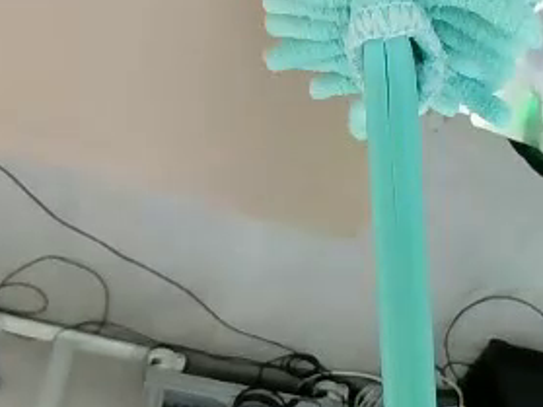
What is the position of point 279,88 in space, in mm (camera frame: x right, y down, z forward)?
(5, -82, 504)

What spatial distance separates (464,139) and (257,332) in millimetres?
797

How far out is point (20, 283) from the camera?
186.2 centimetres

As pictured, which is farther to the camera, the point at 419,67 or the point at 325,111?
the point at 325,111

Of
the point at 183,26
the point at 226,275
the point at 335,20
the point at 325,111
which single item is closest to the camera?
the point at 335,20

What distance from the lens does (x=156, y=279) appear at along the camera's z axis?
1.829 meters

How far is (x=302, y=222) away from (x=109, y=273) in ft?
4.365

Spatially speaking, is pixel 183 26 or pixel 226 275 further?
pixel 226 275

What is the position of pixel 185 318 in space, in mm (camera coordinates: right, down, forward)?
(-238, 310, 1912)

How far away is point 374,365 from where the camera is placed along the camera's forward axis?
200.1 centimetres

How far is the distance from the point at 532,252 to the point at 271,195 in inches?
52.28

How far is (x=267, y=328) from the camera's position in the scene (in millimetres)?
1923

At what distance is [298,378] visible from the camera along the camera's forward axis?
6.650 feet

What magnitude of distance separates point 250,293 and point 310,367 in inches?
13.20

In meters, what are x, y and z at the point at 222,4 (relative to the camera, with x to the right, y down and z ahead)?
(-0.035, -0.134, 0.466)

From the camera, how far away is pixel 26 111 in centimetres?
52.2

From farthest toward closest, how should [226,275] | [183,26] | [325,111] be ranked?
[226,275] > [325,111] > [183,26]

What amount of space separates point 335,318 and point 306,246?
0.270 meters

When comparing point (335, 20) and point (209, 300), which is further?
point (209, 300)

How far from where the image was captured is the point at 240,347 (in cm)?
198.0

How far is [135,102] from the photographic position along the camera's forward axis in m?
0.515

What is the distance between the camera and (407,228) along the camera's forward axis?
124 millimetres

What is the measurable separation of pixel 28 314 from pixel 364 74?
77.61 inches
